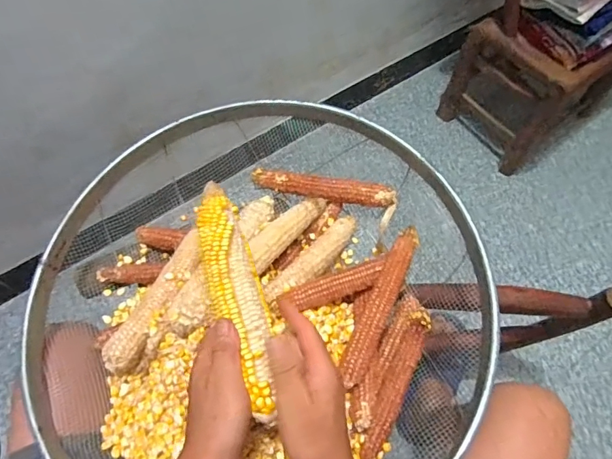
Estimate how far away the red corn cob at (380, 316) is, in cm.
51.1
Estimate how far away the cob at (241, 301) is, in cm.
41.6
